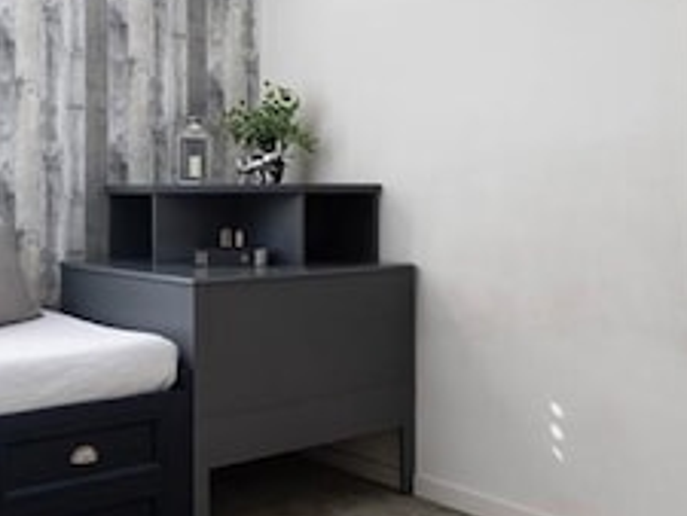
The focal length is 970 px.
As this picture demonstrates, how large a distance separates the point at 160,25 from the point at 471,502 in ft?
7.29

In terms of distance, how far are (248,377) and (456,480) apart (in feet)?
3.02

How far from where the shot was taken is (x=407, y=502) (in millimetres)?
3695

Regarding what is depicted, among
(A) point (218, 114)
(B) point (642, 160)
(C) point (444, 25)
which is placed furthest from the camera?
(A) point (218, 114)

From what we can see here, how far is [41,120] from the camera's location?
359 centimetres

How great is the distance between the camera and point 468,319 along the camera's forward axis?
3.54 meters

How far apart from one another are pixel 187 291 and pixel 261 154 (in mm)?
1102

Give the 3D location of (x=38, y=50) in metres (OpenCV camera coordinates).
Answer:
(-1.18, -0.80, 3.56)

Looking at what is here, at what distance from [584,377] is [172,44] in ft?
6.91

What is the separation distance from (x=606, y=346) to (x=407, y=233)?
2.95ft

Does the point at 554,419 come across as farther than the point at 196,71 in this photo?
No

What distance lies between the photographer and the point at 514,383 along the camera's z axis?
341 centimetres

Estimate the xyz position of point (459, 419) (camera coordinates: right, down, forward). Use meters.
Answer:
(0.40, 0.56, 3.60)

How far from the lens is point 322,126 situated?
13.3ft

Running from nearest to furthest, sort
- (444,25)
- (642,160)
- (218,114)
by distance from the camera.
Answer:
(642,160) < (444,25) < (218,114)

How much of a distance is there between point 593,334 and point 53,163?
80.4 inches

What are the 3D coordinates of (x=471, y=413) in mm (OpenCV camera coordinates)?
(433, 532, 3555)

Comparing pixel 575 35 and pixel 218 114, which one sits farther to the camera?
pixel 218 114

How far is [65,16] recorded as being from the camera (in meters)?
3.63

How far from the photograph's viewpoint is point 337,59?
3960mm

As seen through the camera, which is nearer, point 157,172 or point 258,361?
point 258,361

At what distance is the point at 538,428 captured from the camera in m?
3.34

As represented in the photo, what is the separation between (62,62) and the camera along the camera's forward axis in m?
3.64
